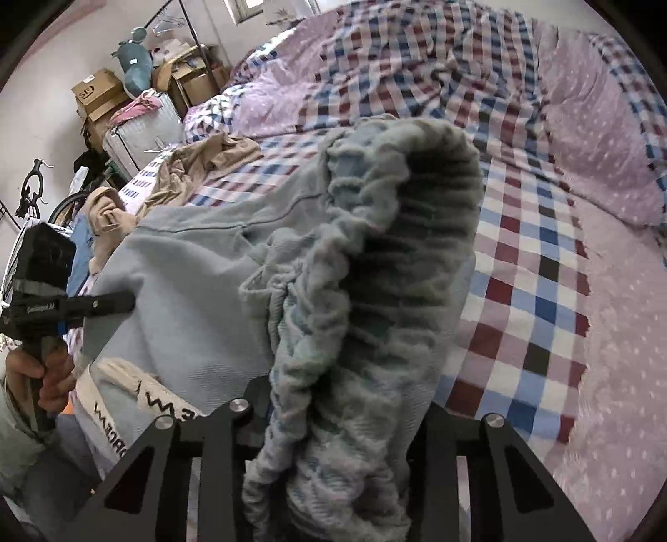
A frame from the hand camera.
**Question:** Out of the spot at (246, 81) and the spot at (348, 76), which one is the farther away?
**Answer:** spot at (246, 81)

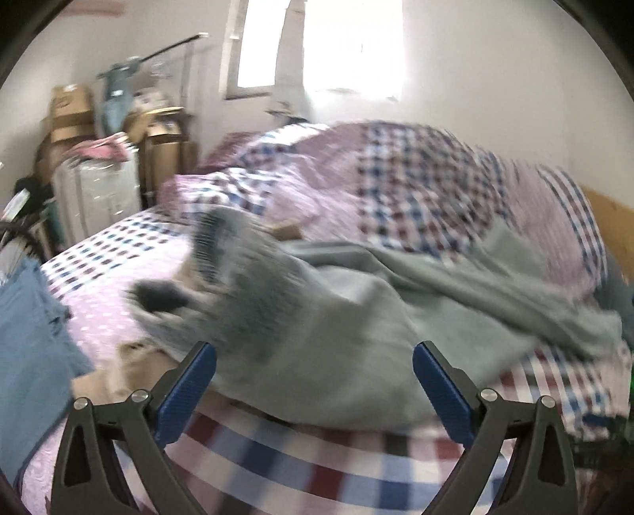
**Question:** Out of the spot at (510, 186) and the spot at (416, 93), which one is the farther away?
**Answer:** spot at (416, 93)

